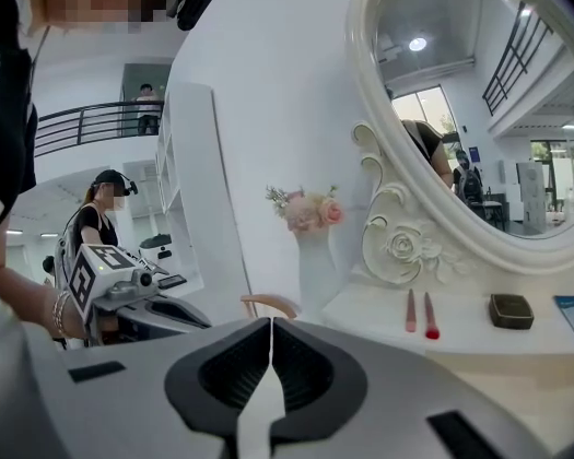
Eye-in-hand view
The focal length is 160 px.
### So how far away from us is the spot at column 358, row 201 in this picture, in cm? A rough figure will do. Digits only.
39

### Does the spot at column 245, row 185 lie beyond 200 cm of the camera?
no

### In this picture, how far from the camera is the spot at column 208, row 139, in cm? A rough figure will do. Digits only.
80

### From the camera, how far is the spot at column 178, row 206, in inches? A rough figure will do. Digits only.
43

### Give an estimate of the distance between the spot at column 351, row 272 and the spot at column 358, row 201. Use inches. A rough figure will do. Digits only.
7

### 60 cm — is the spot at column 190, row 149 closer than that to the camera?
no

